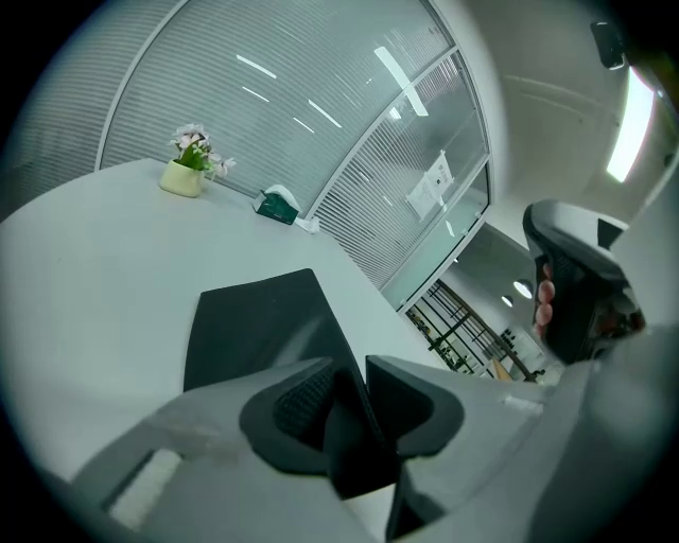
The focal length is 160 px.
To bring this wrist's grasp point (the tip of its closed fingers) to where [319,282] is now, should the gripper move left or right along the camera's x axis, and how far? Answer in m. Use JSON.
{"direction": "left", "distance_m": 0.059}

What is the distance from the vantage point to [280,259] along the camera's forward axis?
0.359m

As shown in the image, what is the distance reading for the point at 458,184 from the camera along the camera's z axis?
110.5 centimetres

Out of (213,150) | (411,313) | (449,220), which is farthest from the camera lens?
(411,313)

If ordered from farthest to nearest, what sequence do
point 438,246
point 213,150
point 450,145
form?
point 438,246
point 450,145
point 213,150

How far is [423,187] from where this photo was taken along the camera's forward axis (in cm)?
98.2

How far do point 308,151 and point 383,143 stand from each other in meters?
0.405

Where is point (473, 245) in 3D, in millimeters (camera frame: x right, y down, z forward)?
(2922, -608, 2917)

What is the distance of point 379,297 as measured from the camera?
1.813 feet

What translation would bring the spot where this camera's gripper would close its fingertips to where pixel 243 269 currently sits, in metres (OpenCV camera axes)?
(-0.177, -0.059, 0.143)

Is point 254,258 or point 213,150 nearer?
point 254,258

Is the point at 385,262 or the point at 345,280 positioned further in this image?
the point at 385,262

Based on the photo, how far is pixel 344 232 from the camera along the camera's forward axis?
965 mm

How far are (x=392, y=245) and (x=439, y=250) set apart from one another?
85.5cm

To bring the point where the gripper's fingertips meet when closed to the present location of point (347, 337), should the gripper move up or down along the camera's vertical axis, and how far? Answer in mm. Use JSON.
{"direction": "down", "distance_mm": 63}

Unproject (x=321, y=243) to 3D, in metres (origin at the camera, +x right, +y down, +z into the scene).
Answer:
(-0.082, -0.127, 0.672)

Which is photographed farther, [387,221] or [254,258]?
[387,221]

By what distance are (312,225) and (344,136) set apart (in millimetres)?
456

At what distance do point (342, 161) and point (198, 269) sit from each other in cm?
76.1

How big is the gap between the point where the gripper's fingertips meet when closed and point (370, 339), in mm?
228

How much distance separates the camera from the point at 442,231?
146.5cm

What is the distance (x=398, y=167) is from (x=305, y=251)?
31.27 inches

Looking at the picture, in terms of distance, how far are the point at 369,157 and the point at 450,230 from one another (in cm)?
131.8

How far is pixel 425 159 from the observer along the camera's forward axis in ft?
2.764

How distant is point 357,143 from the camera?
0.646 meters

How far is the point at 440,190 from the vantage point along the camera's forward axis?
1060mm

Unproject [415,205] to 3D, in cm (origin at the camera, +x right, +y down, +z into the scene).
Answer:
(54.2, -49.7, 105.8)
